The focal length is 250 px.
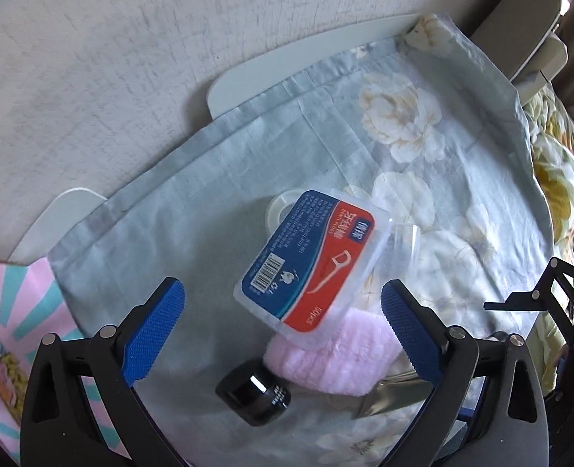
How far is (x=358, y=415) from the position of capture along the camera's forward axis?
0.18m

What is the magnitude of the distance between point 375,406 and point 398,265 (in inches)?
5.52

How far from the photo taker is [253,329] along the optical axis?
0.638 feet

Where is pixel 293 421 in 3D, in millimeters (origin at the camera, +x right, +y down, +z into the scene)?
(7, 170, 174)

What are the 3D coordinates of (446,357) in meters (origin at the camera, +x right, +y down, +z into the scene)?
(0.053, 0.042, 0.061)

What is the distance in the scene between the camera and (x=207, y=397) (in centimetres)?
17.2

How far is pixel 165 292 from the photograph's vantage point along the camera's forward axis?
0.305 feet

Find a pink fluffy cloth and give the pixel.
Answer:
[332, 357]

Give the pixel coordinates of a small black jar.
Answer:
(254, 392)

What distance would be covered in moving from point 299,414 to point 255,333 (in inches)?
3.51

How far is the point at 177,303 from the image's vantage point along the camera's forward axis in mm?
101

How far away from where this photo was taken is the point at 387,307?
0.11m

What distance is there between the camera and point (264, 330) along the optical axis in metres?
0.20

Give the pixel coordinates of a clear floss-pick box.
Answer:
(307, 261)

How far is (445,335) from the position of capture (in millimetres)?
67

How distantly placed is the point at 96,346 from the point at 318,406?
19.5cm

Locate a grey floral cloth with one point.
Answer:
(204, 191)

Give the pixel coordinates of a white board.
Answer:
(300, 60)
